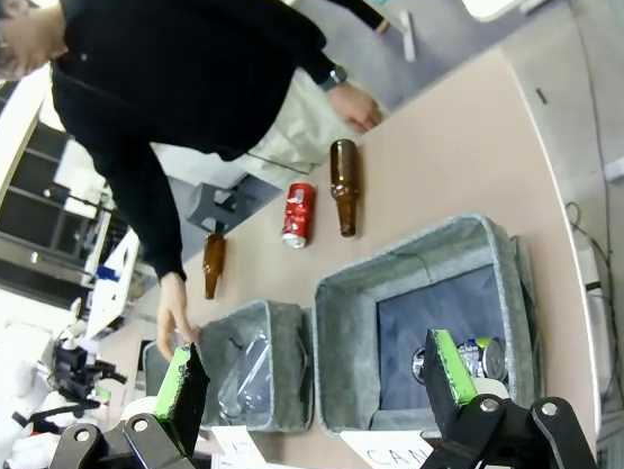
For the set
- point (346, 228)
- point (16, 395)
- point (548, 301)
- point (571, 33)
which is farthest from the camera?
point (571, 33)

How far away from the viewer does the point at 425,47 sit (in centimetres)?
210.3

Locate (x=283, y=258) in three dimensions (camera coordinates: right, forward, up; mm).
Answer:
(-60, 870, -50)

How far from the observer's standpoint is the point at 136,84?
745 mm

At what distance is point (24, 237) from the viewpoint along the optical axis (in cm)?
462.9

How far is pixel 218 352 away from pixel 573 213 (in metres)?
1.21

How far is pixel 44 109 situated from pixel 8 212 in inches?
62.59

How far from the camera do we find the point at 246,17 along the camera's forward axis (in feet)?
2.47

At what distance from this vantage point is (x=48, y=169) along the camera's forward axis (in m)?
5.04

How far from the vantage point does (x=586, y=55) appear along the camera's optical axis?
1263 millimetres

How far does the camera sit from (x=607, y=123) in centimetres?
116.2

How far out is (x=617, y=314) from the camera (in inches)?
39.13

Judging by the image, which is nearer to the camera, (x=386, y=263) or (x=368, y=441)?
(x=368, y=441)

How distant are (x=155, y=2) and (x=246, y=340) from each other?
0.72 meters

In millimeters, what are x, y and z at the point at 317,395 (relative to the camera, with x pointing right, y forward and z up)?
(8, 524, -216)

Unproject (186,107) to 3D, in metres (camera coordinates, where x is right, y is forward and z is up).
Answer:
(-0.269, 0.829, 0.276)

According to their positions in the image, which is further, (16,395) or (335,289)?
(16,395)

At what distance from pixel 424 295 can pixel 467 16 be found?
1.94m

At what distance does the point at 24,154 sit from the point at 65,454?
250.61 inches

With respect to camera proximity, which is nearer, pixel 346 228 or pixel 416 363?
pixel 416 363

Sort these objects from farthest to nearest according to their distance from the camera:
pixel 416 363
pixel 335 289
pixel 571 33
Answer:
pixel 571 33 → pixel 335 289 → pixel 416 363

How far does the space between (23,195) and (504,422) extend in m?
6.22

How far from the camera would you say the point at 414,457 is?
411mm
